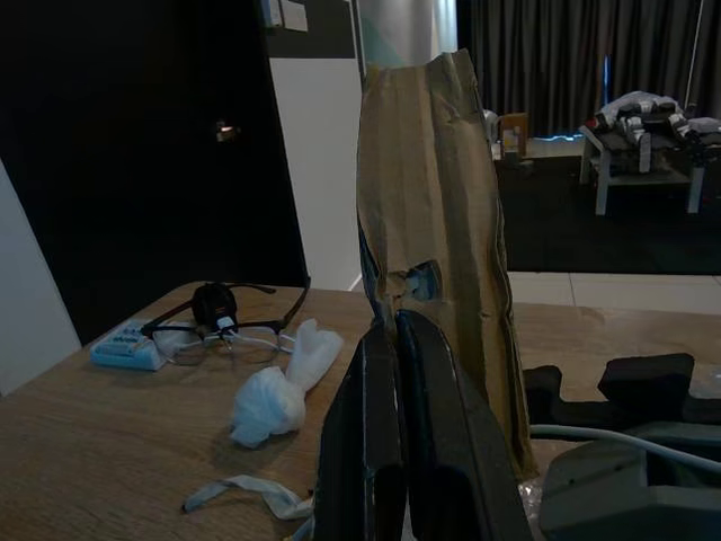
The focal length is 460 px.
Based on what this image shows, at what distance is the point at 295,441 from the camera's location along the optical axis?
31.0 cm

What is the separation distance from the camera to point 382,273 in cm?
13.0

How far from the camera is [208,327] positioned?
0.437 meters

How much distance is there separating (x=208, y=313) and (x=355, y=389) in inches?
15.28

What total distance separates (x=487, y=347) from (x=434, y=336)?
3.2cm

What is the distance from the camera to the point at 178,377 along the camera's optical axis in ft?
1.335

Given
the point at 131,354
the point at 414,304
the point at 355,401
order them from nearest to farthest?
1. the point at 355,401
2. the point at 414,304
3. the point at 131,354

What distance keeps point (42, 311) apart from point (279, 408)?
65.7 cm

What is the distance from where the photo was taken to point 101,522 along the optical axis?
0.890 ft

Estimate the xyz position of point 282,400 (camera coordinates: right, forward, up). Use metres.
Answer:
(-0.048, 0.293, -0.086)

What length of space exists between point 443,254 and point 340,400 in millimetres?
62

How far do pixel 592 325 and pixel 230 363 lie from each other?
316 mm

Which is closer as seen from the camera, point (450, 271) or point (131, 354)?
point (450, 271)

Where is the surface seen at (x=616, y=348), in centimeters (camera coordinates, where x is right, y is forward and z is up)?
(20.0, 35.5, -6.5)

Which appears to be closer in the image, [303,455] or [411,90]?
[411,90]

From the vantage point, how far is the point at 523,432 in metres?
0.116

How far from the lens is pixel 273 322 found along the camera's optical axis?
0.407 meters

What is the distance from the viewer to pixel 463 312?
0.407ft

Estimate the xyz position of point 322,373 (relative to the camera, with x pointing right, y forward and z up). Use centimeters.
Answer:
(-2.7, 34.7, -8.2)

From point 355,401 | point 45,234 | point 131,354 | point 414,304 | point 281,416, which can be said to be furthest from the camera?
point 45,234

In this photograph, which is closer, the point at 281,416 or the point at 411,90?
the point at 411,90

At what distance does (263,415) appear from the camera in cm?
29.4
